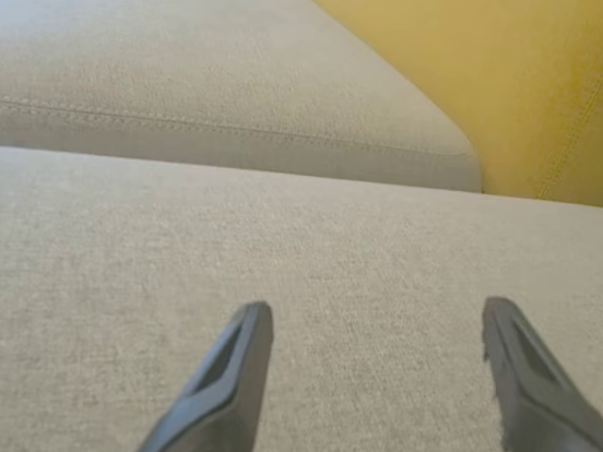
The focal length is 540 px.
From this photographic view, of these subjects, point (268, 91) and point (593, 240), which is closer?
point (593, 240)

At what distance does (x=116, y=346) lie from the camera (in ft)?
0.570

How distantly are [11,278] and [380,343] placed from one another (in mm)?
131

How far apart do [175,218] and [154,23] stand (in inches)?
15.41

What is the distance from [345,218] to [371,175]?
25.6 centimetres

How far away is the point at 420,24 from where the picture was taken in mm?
825

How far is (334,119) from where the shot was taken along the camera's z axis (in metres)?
0.537

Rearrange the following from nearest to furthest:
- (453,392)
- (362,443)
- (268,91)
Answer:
(362,443) → (453,392) → (268,91)

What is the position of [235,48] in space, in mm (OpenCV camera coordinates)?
(-65, -181, 575)

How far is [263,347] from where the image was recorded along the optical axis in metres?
0.096

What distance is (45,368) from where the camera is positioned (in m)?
0.162

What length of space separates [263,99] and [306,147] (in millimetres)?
59

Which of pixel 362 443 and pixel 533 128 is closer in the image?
pixel 362 443

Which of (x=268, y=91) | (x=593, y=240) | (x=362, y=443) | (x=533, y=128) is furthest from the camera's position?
(x=533, y=128)

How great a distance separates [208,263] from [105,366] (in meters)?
0.067

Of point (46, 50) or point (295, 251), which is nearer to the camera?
point (295, 251)

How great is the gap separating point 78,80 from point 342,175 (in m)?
0.237

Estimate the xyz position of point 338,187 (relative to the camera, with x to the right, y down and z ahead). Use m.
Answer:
(0.024, -0.024, 0.344)

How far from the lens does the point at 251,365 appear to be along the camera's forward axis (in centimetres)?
8.9

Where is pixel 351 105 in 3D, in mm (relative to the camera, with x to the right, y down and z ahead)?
(53, -124, 560)

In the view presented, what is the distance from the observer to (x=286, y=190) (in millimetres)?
318

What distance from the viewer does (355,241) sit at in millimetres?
267

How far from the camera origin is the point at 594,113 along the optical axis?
1.794 ft
